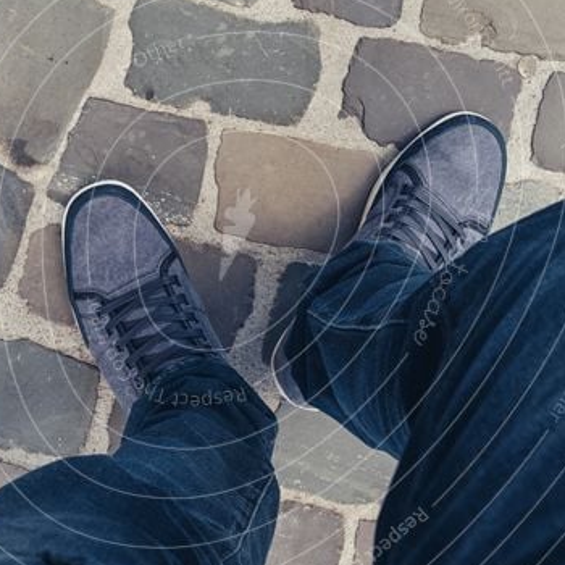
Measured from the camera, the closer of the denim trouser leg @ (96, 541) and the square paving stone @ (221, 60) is the denim trouser leg.
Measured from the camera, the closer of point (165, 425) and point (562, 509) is point (562, 509).
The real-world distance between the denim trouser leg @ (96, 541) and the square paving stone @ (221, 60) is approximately 42 cm.
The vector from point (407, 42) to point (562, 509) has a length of 43 cm.
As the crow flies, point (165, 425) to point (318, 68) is 33 cm.
